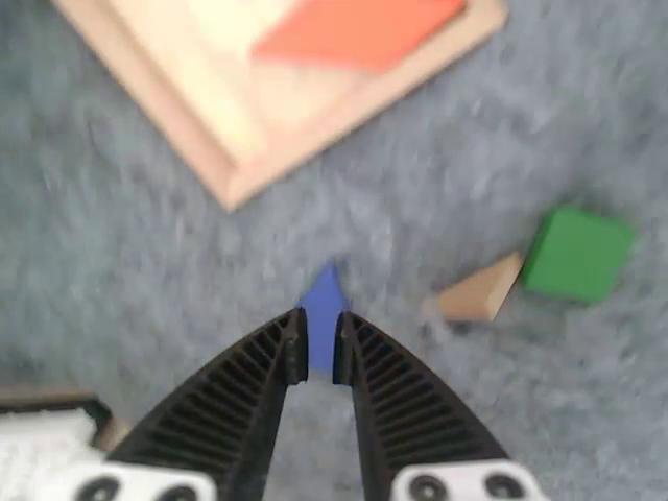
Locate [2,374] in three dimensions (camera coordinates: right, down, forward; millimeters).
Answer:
(-150, 54, 206)

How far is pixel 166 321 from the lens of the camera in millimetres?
203

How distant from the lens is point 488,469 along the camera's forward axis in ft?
0.247

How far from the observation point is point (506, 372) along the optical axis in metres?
0.224

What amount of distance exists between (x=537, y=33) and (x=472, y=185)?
0.059m

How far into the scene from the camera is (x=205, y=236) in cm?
19.0

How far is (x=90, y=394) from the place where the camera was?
0.213 metres

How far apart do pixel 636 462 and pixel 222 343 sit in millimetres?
225

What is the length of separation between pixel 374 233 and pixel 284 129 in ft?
0.179

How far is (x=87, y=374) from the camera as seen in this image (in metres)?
0.209

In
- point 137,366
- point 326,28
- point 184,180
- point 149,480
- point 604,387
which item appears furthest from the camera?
point 604,387

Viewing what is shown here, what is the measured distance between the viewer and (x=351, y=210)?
19.1 cm

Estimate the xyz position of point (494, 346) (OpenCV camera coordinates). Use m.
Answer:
(0.069, 0.044, 0.218)

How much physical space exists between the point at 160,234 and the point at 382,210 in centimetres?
9.0

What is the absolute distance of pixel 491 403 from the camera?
9.05 inches

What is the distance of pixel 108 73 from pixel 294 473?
0.197 m

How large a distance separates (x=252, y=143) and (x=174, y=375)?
110mm

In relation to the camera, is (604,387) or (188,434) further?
(604,387)

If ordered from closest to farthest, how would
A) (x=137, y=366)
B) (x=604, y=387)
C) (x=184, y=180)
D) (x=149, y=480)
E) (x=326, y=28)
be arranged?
(x=149, y=480) → (x=326, y=28) → (x=184, y=180) → (x=137, y=366) → (x=604, y=387)

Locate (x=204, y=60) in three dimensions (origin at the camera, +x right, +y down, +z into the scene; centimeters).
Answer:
(-5.0, -6.7, 16.6)

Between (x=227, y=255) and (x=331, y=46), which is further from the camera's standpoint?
(x=227, y=255)

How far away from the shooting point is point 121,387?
0.697ft
